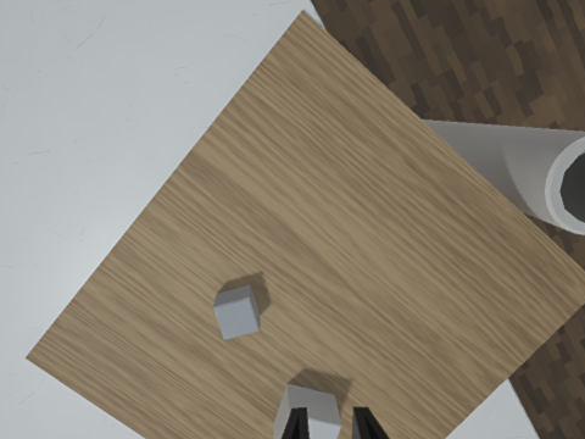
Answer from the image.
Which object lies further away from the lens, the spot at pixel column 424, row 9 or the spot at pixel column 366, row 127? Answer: spot at pixel column 424, row 9
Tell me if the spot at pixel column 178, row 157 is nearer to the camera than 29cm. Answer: nope
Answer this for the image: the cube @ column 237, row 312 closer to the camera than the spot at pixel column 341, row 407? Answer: yep
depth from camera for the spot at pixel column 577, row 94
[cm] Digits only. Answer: 106.8
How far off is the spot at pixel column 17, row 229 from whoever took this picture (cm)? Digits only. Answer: 42.5
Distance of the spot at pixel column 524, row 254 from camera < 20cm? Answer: nope
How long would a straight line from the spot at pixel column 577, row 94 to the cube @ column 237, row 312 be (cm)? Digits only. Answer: 100.2
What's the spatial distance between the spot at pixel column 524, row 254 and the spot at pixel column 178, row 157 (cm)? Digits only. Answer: 33.2
